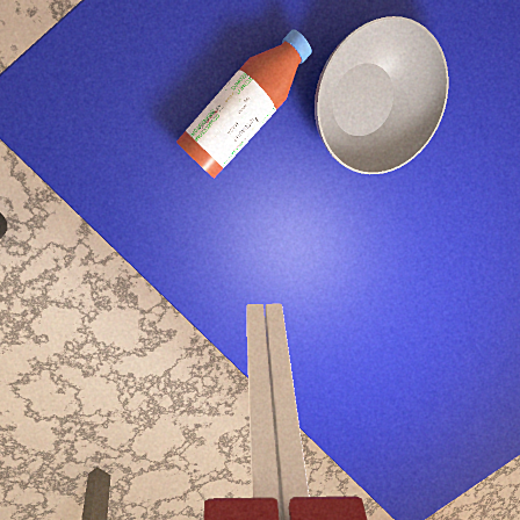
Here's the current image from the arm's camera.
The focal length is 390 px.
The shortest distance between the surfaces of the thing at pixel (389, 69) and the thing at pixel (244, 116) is 18 mm.
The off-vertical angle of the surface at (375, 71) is 89°.
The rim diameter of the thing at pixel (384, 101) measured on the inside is 152 mm.
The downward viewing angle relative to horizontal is 63°.
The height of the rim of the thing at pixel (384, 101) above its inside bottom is 47 mm.
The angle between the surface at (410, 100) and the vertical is 51°.
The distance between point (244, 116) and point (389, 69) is 198 mm.
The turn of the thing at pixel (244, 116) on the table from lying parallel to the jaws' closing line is 45°.
